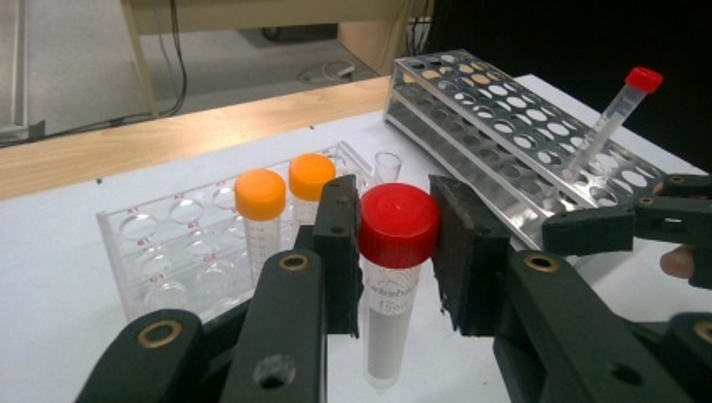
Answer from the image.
Side to side, the width of the orange cap at (x=261, y=188) is about 19 millimeters.
The estimated depth of the orange cap at (x=261, y=188) from the camera is 146 millimeters.
The red cap at (x=398, y=209) sits 102 millimeters from the camera.
